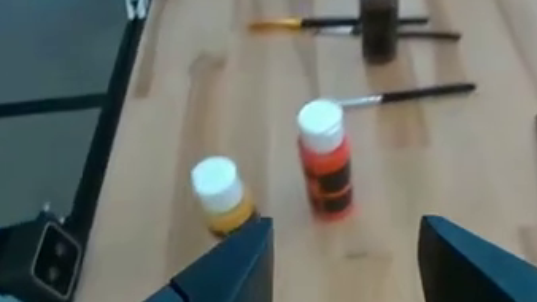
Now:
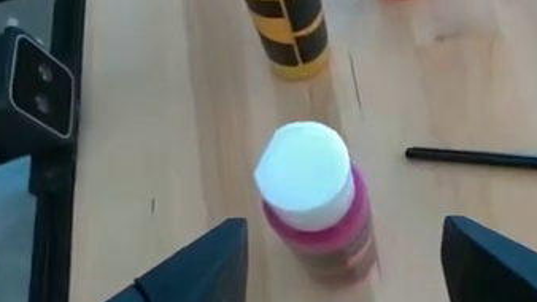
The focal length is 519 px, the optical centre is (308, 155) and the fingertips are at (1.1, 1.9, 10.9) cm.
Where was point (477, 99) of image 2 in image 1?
out of view
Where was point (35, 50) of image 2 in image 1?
[57, 233]
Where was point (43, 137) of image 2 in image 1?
[48, 297]
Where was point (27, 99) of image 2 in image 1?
[44, 269]
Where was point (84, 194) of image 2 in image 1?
out of view
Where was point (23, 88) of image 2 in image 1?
[42, 262]
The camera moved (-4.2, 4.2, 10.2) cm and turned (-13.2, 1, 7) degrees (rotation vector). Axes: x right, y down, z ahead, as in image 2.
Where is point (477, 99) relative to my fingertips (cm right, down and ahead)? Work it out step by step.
Same point in image 1: out of view, so can't triangulate
Depth ≈ 24.7 cm
Right of the camera = (x - centre x) × depth / focal length = (477 - 308) × 24.7 / 519 = 8.0 cm
Down from the camera = (y - centre y) × depth / focal length = (99 - 155) × 24.7 / 519 = -2.7 cm
From the fingertips = (right, down, depth) - fingertips = (8.0, -2.7, 24.7) - (1.1, 1.9, 10.9) = (6.9, -4.6, 13.8) cm
Between the fingers? no
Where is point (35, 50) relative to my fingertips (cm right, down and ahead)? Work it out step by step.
Same point in image 1: (57, 233)
Lens distortion: small
Without the rotation = (57, 233) rotated by (13.2, -1, -7) degrees = (54, 144)
Disparity in y = 144 - 50 = 94 px
Pixels from centre = 144 - 155 = -11 px
Depth = (focal length × move down - pixels from centre × move ahead) / disparity = (519 × 4.2 - (-11) × 10.2) / 94 = (2179.8 - (-112.2)) / 94 = 2292 / 94 = 24.4 cm
Right of the camera = (x - centre x) × depth / focal length = (35 - 308) × 24.4 / 519 = -12.8 cm
Down from the camera = (y - centre y) × depth / focal length = (50 - 155) × 24.4 / 519 = -4.9 cm
From the fingertips = (right, down, depth) - fingertips = (-12.8, -4.9, 24.4) - (1.1, 1.9, 10.9) = (-13.9, -6.8, 13.5) cm
Between the fingers? no
